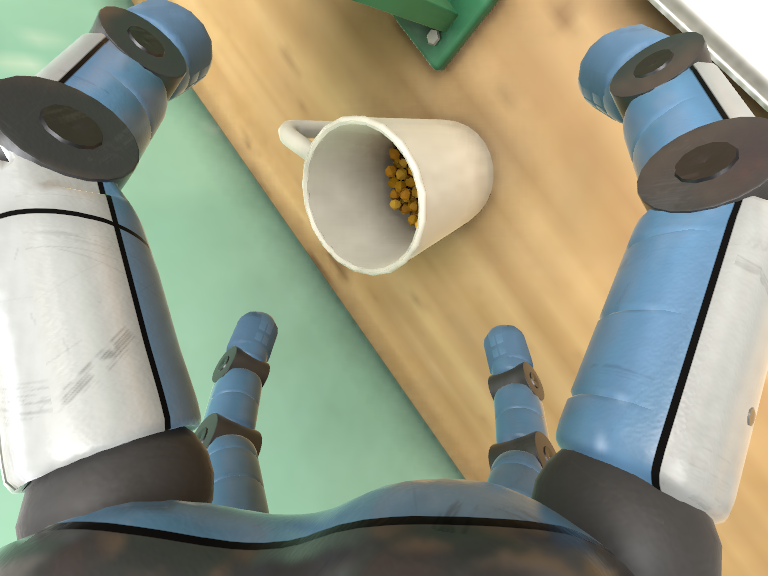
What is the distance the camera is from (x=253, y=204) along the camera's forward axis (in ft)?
1.319

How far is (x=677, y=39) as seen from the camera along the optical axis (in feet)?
0.248

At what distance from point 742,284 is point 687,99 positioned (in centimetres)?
3.8

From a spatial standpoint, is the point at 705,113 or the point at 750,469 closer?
the point at 705,113

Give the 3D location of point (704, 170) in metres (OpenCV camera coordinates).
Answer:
(0.045, -0.017, 0.055)

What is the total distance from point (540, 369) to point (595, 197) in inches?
5.17

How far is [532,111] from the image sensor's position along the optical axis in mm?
235

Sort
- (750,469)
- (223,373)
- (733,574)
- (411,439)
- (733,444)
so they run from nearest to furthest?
(733,444)
(223,373)
(750,469)
(733,574)
(411,439)

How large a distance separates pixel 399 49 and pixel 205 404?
0.290 metres

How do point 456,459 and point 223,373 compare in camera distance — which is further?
point 456,459

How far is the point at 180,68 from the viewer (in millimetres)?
81

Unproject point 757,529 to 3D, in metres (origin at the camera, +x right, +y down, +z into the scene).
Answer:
(0.234, 0.151, 0.243)

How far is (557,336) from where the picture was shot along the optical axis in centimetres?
27.6

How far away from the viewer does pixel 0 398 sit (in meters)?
0.042

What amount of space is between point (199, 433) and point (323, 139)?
156 mm

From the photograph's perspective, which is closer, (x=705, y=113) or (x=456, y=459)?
(x=705, y=113)

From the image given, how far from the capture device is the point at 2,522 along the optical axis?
0.204m

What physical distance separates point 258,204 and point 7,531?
30.2cm

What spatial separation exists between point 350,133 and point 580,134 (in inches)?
5.23

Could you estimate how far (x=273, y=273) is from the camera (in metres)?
0.376

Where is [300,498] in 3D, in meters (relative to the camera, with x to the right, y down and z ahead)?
(-0.063, 0.159, 0.294)

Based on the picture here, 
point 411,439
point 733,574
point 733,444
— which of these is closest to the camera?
point 733,444

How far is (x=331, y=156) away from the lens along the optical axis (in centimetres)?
23.2
